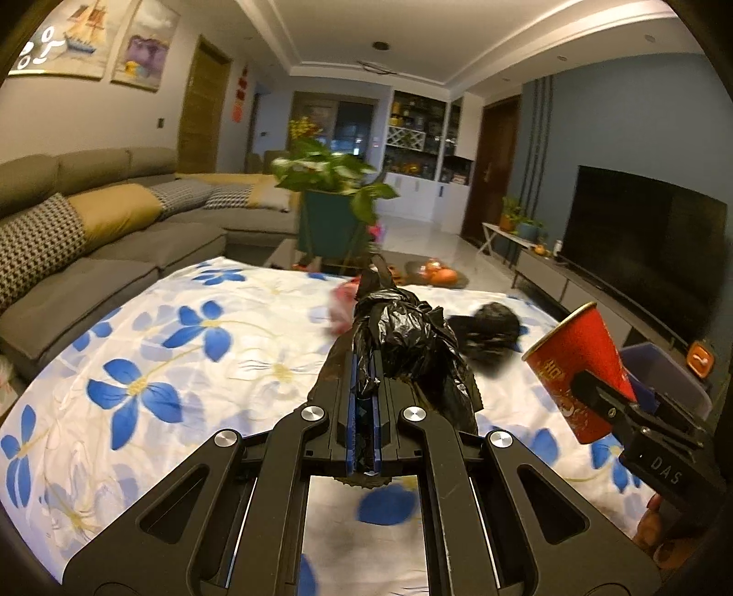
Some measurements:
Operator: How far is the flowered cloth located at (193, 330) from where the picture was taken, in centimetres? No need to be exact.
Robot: ~26 centimetres.
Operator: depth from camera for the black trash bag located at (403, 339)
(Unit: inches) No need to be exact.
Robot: ~5 inches.
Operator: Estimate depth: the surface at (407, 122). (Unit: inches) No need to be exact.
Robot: ~167 inches.
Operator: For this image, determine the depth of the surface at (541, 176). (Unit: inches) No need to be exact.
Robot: ~93 inches.
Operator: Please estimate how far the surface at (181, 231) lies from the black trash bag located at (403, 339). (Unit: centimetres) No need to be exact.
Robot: ~143 centimetres.
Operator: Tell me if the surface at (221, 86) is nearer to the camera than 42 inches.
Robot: No.
